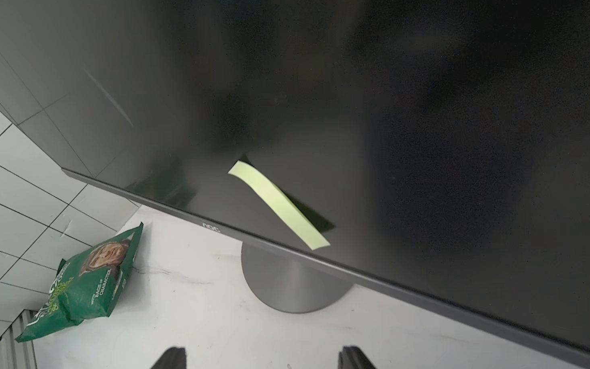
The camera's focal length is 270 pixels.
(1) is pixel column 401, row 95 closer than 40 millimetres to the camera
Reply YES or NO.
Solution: NO
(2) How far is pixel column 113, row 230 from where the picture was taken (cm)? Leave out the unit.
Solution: 65.7
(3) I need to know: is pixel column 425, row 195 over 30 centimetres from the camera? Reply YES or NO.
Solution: NO
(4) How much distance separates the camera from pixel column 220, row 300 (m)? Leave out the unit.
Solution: 0.423
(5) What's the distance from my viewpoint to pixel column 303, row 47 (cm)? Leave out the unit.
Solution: 9.7
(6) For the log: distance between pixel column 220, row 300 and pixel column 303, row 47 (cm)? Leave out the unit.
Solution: 41.5
